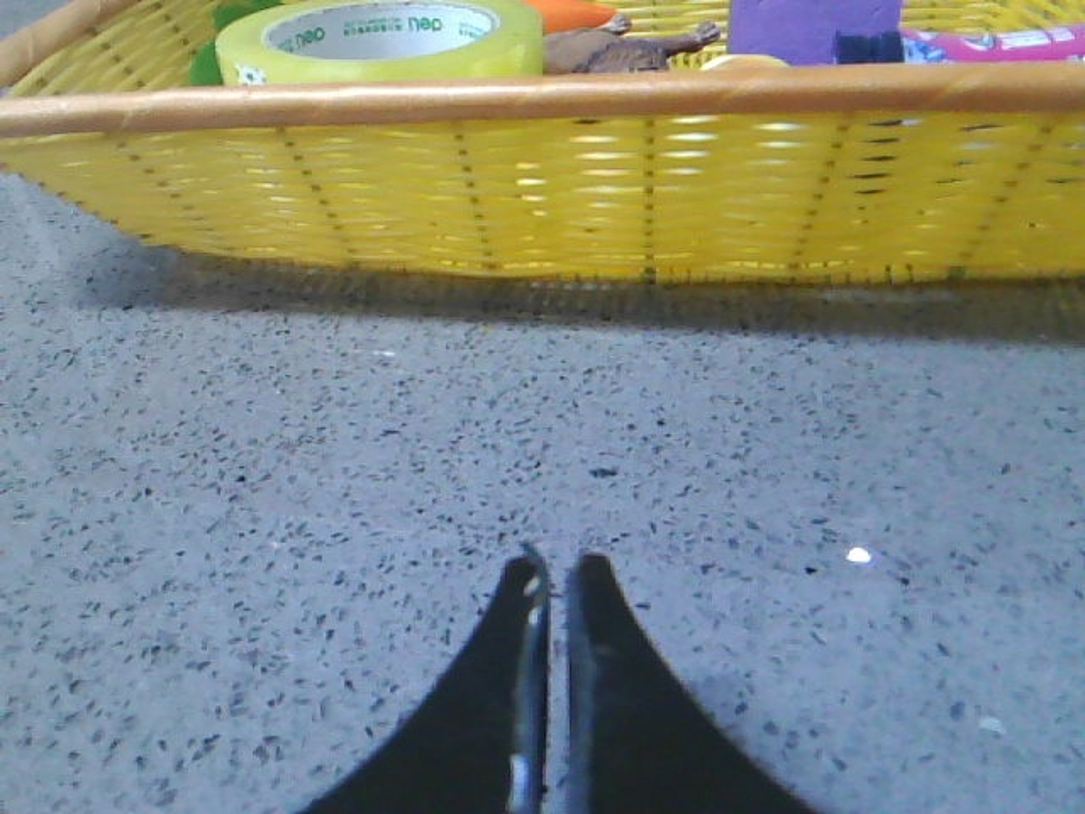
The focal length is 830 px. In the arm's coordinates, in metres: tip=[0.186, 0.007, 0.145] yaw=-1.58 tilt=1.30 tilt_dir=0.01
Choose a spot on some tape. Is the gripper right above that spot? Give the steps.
Tape: pixel (377, 39)
Spot straight below the gripper: (574, 761)
Offset right in the image ≈ -0.062 m
Offset up in the image ≈ 0.270 m
Image right, in the arm's axes = (cos(yaw), sin(yaw)) = (cos(-1.58), sin(-1.58)) = (-0.009, -1.000)
Image up, in the arm's axes = (-sin(yaw), cos(yaw)) = (1.000, -0.009)
Move = offset right × image right + offset up × image up = -0.062 × (-0.009, -1.000) + 0.270 × (1.000, -0.009) = (0.271, 0.060) m
New position = tip + move = (0.186, 0.007) + (0.271, 0.060) = (0.457, 0.067) m
Distance to move = √(0.271² + 0.060²) = 0.278 m
Lined up (within 0.02 m)? 0.278 ≥ 0.02, so no
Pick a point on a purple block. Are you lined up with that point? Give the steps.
Purple block: pixel (816, 29)
Spot straight below the gripper: (574, 761)
Offset right in the image ≈ 0.103 m
Offset up in the image ≈ 0.249 m
Image right, in the arm's axes = (cos(yaw), sin(yaw)) = (cos(-1.58), sin(-1.58)) = (-0.009, -1.000)
Image up, in the arm's axes = (-sin(yaw), cos(yaw)) = (1.000, -0.009)
Move = offset right × image right + offset up × image up = 0.103 × (-0.009, -1.000) + 0.249 × (1.000, -0.009) = (0.248, -0.105) m
New position = tip + move = (0.186, 0.007) + (0.248, -0.105) = (0.434, -0.098) m
Distance to move = √(0.248² + (-0.105)²) = 0.269 m
Lined up (within 0.02 m)? 0.269 ≥ 0.02, so no
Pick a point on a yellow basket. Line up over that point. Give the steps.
Yellow basket: pixel (561, 185)
Spot straight below the gripper: (574, 761)
Offset right in the image ≈ 0.006 m
Offset up in the image ≈ 0.125 m
Image right, in the arm's axes = (cos(yaw), sin(yaw)) = (cos(-1.58), sin(-1.58)) = (-0.009, -1.000)
Image up, in the arm's axes = (-sin(yaw), cos(yaw)) = (1.000, -0.009)
Move = offset right × image right + offset up × image up = 0.006 × (-0.009, -1.000) + 0.125 × (1.000, -0.009) = (0.125, -0.007) m
New position = tip + move = (0.186, 0.007) + (0.125, -0.007) = (0.311, 0.000) m
Distance to move = √(0.125² + (-0.007)²) = 0.125 m
Lined up to begin with (within 0.02 m)? 0.125 ≥ 0.02, so no
